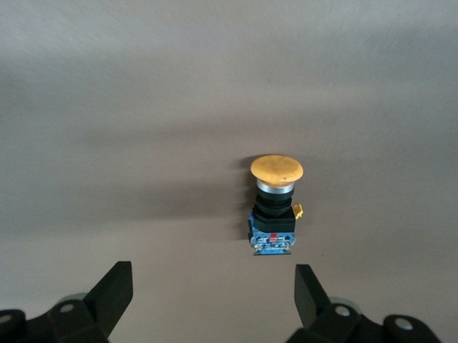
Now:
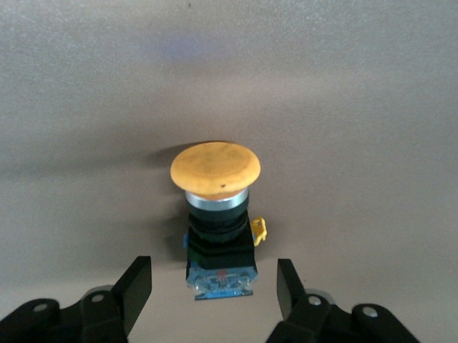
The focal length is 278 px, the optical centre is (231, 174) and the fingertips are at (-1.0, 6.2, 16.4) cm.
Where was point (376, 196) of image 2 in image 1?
[373, 195]
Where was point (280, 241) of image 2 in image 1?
[308, 222]
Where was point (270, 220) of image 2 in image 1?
[304, 206]
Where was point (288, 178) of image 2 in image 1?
[315, 180]
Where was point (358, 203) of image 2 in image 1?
[361, 199]
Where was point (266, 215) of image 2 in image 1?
[301, 202]
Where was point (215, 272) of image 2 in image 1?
[269, 235]
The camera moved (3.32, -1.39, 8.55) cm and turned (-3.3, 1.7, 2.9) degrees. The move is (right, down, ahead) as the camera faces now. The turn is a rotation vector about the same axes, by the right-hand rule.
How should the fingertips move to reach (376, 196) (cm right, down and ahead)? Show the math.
Match in image 1: (373, 195)
Lens distortion: small
Corrected for the turn = (373, 195) rotated by (3.3, -1.7, -2.9) degrees = (363, 172)
Parallax in y = 172 - 196 = -24 px
Pixels from centre = 172 - 174 = -2 px
Depth = (focal length * move down - pixels from centre * move ahead) / parallax = (278 * (-1.39) - (-2) * 8.55) / (-24) = (-386.42 - (-17.1)) / (-24) = -369.32 / (-24) = 15.4 cm
Right of the camera = (x - centre x) * depth / focal length = (376 - 231) * 15.4 / 278 = 8.0 cm
Down from the camera = (y - centre y) * depth / focal length = (196 - 174) * 15.4 / 278 = 1.2 cm
From the fingertips = (right, down, depth) - fingertips = (8.0, 1.2, 15.4) - (-1.0, 6.2, 16.4) = (9.0, -5.0, -1.0) cm
Between the fingers? no
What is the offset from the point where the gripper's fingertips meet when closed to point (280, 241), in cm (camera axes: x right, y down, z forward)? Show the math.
Match in image 1: (308, 222)
Lens distortion: small
Corrected for the turn = (308, 222) rotated by (3.3, -1.7, -2.9) degrees = (301, 202)
Parallax in y = 202 - 241 = -39 px
Pixels from centre = 202 - 174 = 28 px
Depth = (focal length * move down - pixels from centre * move ahead) / parallax = (278 * (-1.39) - 28 * 8.55) / (-39) = (-386.42 - 239.4) / (-39) = -625.82 / (-39) = 16.0 cm
Right of the camera = (x - centre x) * depth / focal length = (280 - 231) * 16.0 / 278 = 2.8 cm
Down from the camera = (y - centre y) * depth / focal length = (241 - 174) * 16.0 / 278 = 3.9 cm
From the fingertips = (right, down, depth) - fingertips = (2.8, 3.9, 16.0) - (-1.0, 6.2, 16.4) = (3.8, -2.3, -0.4) cm
Between the fingers? no
